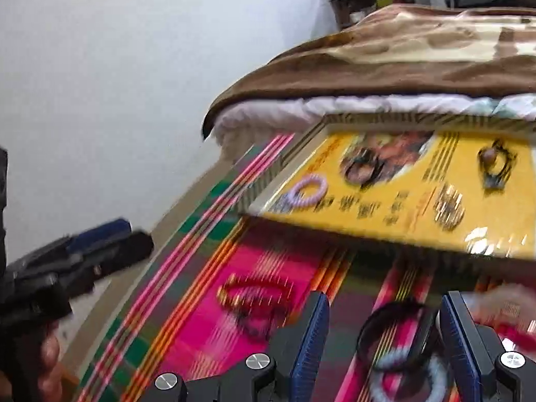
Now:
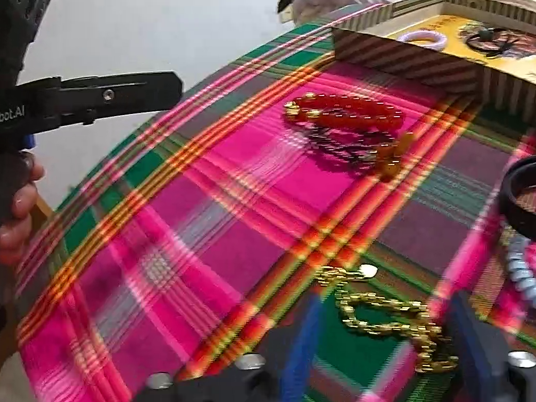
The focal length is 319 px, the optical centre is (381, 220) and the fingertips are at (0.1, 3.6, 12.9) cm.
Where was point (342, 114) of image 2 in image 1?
[254, 297]
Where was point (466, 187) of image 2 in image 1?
[342, 338]
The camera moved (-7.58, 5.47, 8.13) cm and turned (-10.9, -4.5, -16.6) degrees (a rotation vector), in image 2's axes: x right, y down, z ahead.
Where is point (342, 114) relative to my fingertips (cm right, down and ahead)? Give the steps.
Match in image 1: (254, 297)
Lens distortion: too large to triangulate
Estimated depth ≈ 20.4 cm
Right of the camera ≈ -2.7 cm
Down from the camera ≈ -7.1 cm
Offset = (right, down, depth) − fingertips = (-2.7, -7.1, 20.4) − (0.1, 3.6, 12.9) = (-2.8, -10.7, 7.5) cm
Between the fingers? no
